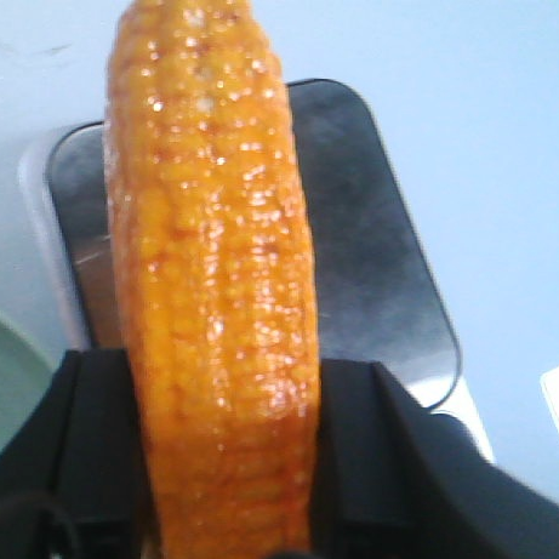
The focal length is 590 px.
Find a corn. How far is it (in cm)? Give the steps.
Position in the image: (211, 245)
Edges: (117, 297), (313, 279)
Span in pixels = √((313 - 117)² + (297 - 279)²) = 197 px
Real span ≈ 3.3 cm
Distance from the camera = focal length × real span / span in pixels = 590 × 3.3 / 197 = 9.9 cm
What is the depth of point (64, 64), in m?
0.254
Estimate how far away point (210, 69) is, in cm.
9.8
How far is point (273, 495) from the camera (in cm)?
9.5
